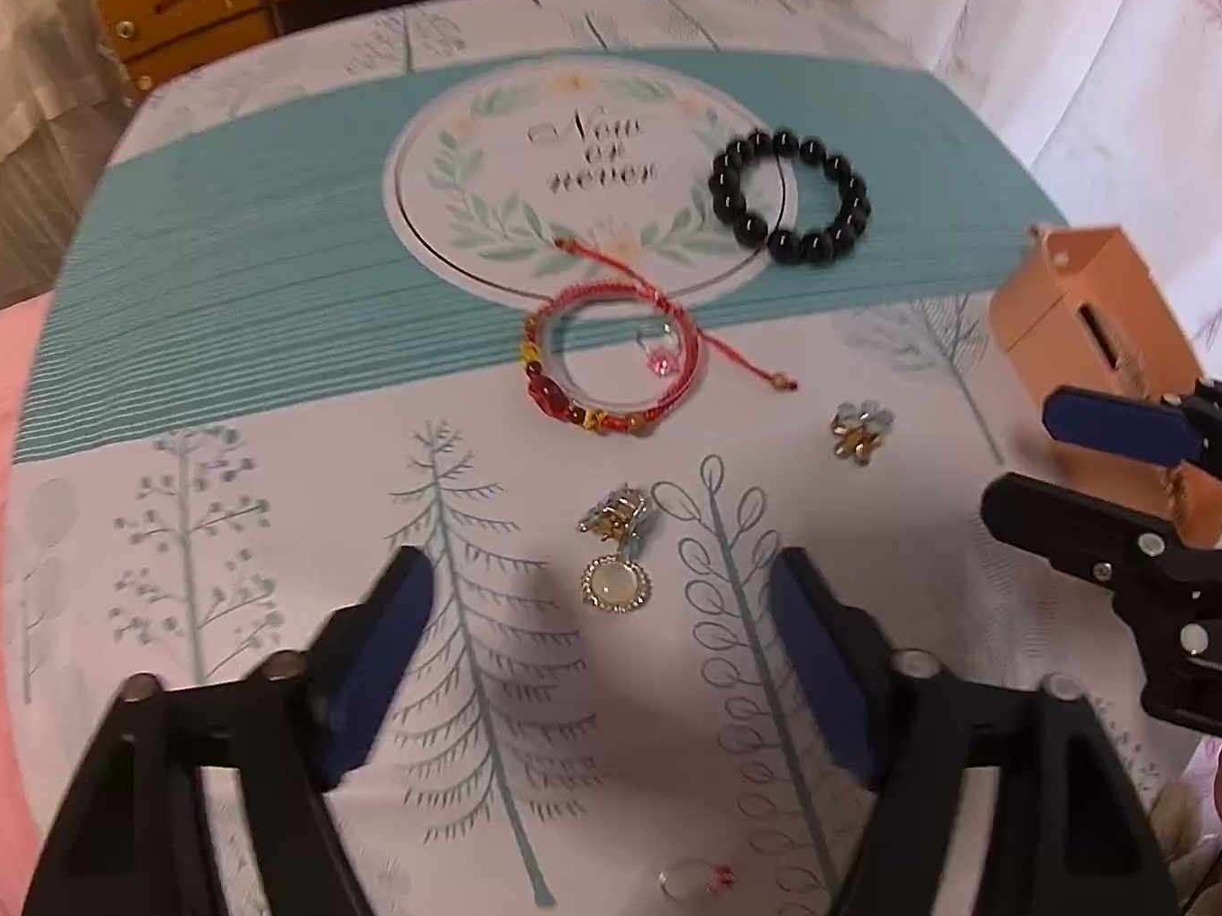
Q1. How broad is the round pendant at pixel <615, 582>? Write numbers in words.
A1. Two centimetres

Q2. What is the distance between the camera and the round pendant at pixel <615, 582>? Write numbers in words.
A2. Sixteen centimetres

